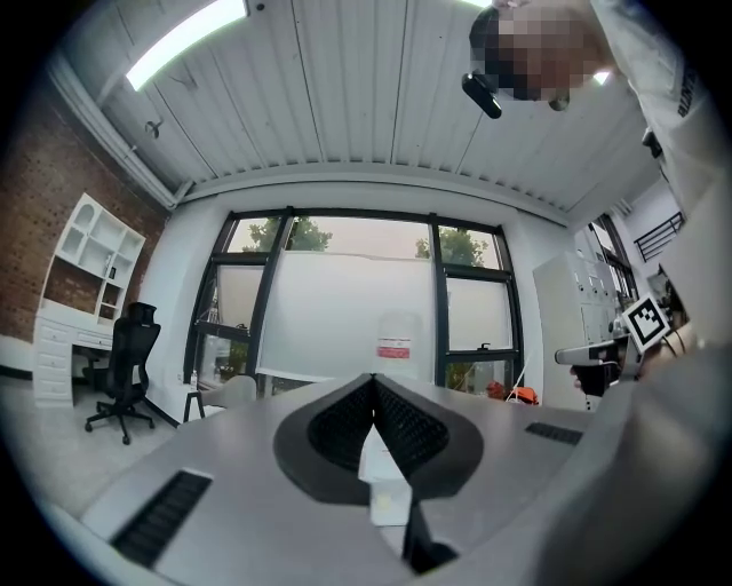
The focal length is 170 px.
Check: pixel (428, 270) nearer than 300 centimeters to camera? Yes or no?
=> Yes
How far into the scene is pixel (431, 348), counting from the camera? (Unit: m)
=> About 1.454 meters
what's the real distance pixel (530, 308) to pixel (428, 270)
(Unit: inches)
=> About 42.9 inches
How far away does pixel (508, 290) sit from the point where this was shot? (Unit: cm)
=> About 156.2 centimeters
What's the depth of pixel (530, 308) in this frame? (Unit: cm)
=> About 130.1 centimeters
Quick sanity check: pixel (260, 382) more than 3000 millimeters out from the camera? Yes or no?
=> No
